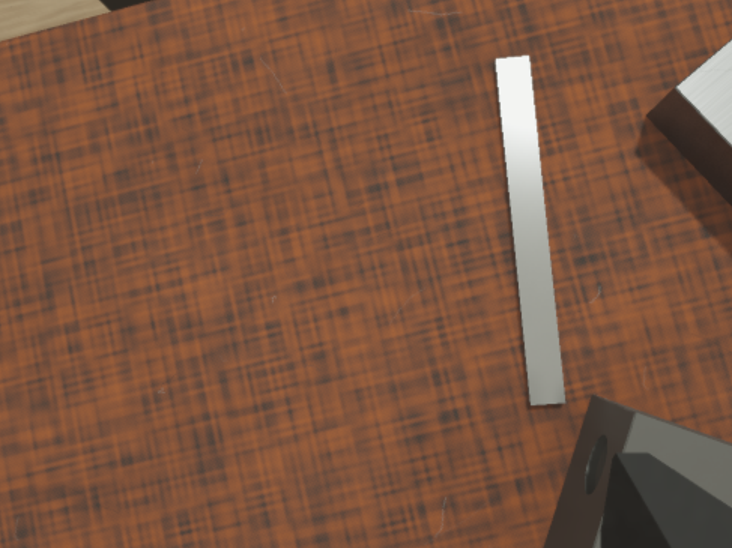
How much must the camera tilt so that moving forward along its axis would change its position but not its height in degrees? Approx. 83°
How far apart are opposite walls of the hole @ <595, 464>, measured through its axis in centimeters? Approx. 2 centimeters
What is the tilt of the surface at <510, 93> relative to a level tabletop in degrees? Approx. 0°
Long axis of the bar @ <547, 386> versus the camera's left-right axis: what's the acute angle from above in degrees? Approx. 86°
